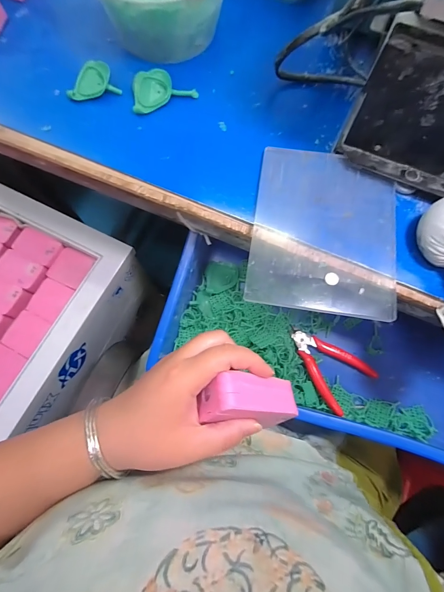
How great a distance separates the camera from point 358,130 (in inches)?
11.23

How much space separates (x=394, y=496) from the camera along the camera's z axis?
0.43 meters

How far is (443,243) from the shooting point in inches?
10.00

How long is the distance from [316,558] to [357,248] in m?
0.24

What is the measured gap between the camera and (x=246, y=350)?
218 millimetres

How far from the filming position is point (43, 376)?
0.41m

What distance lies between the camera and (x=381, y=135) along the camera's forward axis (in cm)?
28.1

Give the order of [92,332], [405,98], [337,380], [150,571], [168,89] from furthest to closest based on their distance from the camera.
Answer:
[92,332], [337,380], [168,89], [405,98], [150,571]

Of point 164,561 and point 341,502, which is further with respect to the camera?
point 341,502

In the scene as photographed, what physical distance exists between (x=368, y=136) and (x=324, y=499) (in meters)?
0.34

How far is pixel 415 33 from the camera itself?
0.690ft

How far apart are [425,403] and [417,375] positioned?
34 mm

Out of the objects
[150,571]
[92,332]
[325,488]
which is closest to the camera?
[150,571]

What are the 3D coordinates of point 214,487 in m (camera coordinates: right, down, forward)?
(-0.006, 0.144, 0.224)

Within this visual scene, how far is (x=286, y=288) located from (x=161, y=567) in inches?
8.48

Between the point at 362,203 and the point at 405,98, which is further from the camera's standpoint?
the point at 362,203

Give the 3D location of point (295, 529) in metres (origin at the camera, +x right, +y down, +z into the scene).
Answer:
(0.051, 0.161, 0.206)

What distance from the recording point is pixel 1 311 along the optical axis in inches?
17.67

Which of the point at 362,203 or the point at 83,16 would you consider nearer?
the point at 362,203

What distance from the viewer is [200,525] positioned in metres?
0.20

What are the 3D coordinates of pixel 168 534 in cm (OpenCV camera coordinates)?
(-3.3, 14.7, 18.4)

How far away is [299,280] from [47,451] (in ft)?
0.82

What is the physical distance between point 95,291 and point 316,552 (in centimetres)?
39.0
